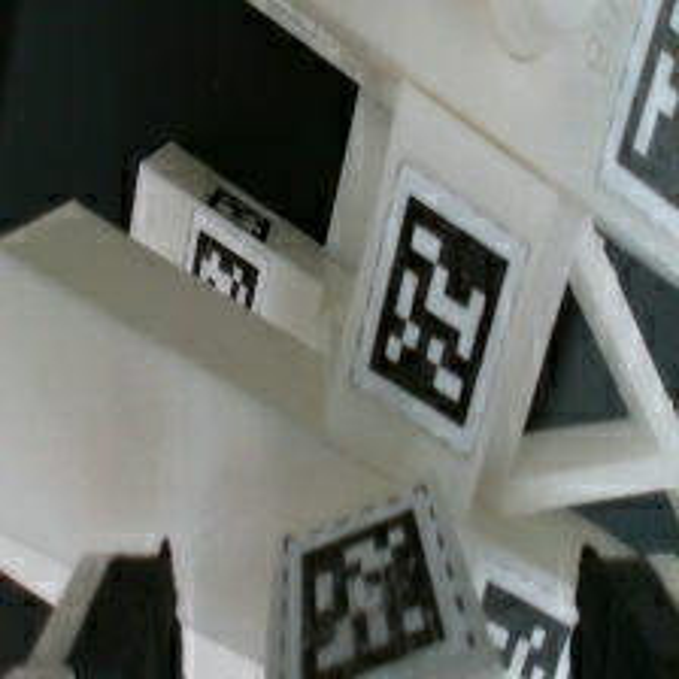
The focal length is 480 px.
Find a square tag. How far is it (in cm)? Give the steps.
Location: (447, 277)
Edges: (370, 292), (505, 329)
Size in the image = √((505 − 370)² + (329 − 292)²) = 140 px
Actual size ≈ 2.5 cm
Depth = focal length × actual size / size in the image = 480 × 2.5 / 140 = 8.6 cm
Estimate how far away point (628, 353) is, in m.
0.10
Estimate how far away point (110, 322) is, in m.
0.08
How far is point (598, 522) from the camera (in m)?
0.21
